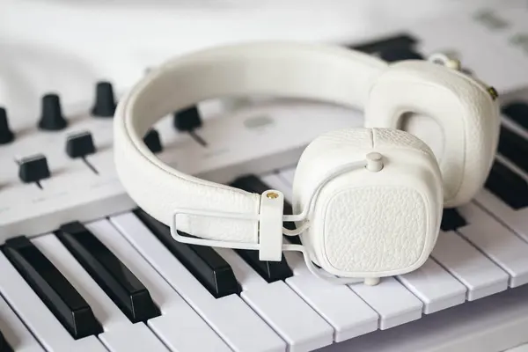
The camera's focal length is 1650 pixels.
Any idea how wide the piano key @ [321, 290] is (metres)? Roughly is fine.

0.02 m

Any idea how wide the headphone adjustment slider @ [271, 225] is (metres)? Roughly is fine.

0.01 m

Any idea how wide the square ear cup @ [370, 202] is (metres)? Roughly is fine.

0.07 m

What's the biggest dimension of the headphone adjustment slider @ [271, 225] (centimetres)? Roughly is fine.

3 cm

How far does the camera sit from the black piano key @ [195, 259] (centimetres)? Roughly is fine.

83 cm

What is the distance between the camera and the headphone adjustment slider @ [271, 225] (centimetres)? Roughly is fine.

77 cm

